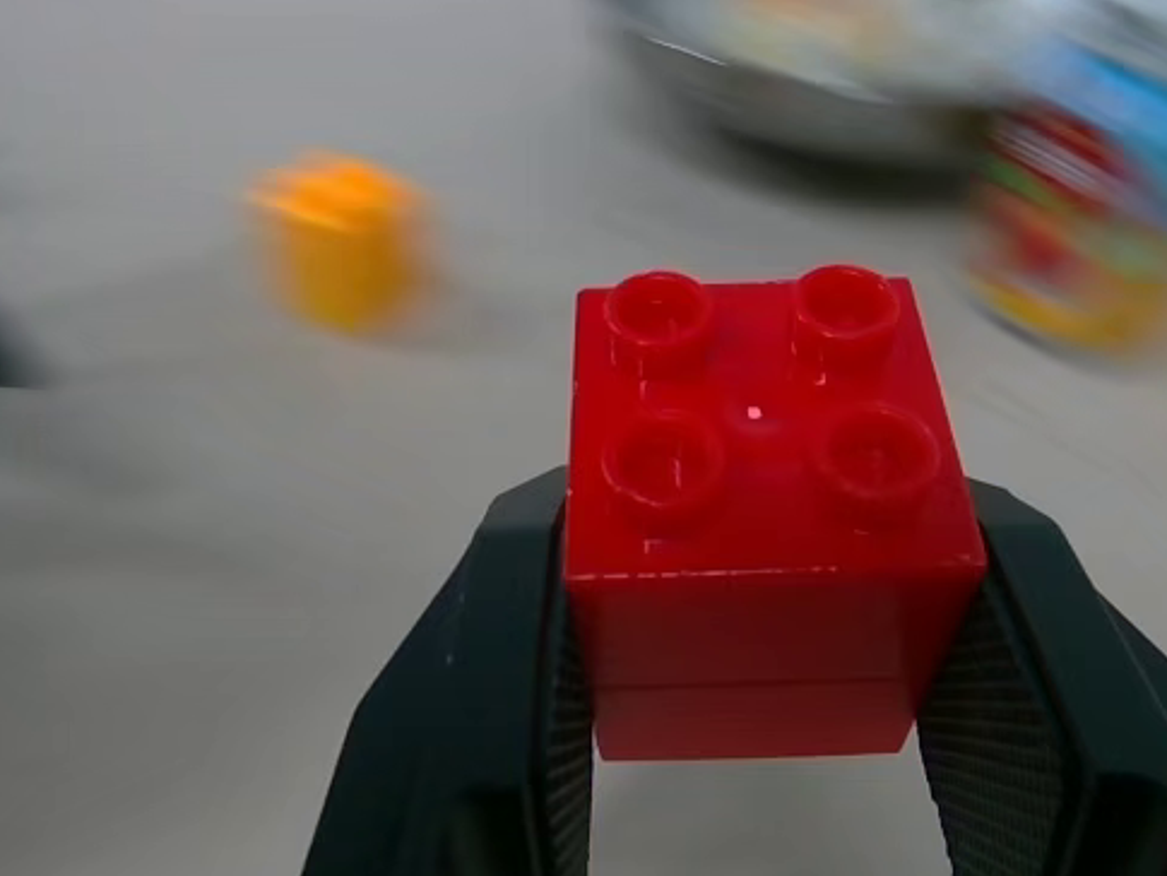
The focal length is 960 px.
Estimate the red cube's real width, not how big it looks in the image. Measure in cm.
Answer:
3.1cm
What's your best estimate of how long the red cube is in cm?
Answer:
4.4cm
